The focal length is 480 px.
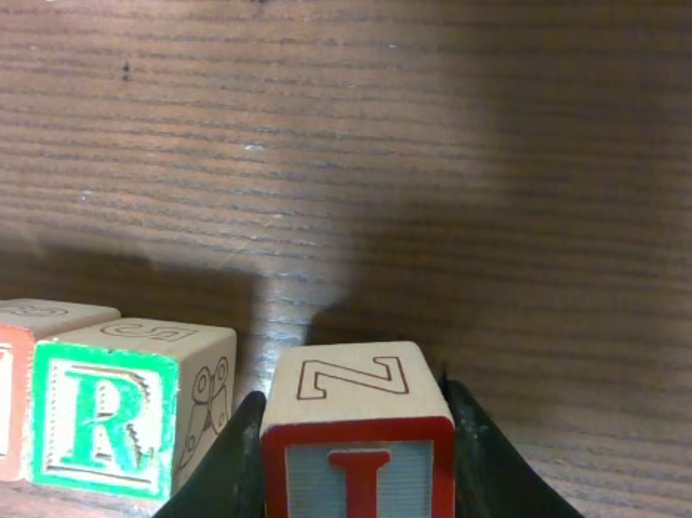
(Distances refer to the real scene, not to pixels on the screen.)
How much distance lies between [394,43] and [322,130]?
0.085ft

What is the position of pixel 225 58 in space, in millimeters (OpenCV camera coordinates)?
(-29, -48, 115)

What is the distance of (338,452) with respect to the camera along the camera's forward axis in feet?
0.24

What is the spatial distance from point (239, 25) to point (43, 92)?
5.4 centimetres

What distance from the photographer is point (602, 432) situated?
0.11 metres

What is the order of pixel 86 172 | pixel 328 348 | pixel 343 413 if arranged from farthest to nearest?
pixel 86 172, pixel 328 348, pixel 343 413

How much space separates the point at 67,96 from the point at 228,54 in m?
0.04

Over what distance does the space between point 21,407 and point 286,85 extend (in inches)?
3.45

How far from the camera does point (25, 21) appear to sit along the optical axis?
4.79 inches

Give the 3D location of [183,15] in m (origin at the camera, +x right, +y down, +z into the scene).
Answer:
(-0.040, -0.060, 0.116)

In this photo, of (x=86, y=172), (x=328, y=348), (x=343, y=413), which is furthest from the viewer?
(x=86, y=172)

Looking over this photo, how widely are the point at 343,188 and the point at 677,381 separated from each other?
0.09 metres

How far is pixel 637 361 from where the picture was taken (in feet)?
0.34

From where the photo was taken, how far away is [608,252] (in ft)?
0.35

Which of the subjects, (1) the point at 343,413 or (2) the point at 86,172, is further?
(2) the point at 86,172

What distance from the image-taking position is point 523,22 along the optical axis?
107 mm

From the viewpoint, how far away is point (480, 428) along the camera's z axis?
7.6 cm

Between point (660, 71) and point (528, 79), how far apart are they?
2.8 centimetres

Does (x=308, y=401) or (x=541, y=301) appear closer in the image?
(x=308, y=401)

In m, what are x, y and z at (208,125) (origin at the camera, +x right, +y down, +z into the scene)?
(-0.033, -0.033, 0.116)

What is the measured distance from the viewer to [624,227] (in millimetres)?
105

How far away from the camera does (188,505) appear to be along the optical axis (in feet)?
0.19
